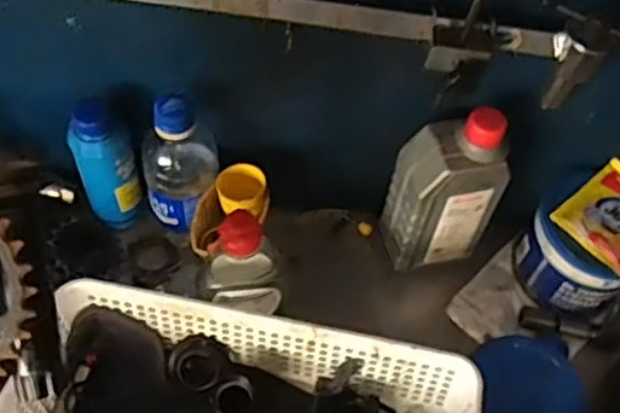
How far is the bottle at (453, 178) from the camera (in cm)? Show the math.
Opposite edges: (477, 107), (432, 264)
True size: about 14.0 cm
Size in the image = sqrt((477 - 432)^2 + (264 - 107)^2) = 163 px
Focal length: about 740 px
Depth = focal length * true size / size in the image = 740 * 14.0 / 163 = 63.6 cm
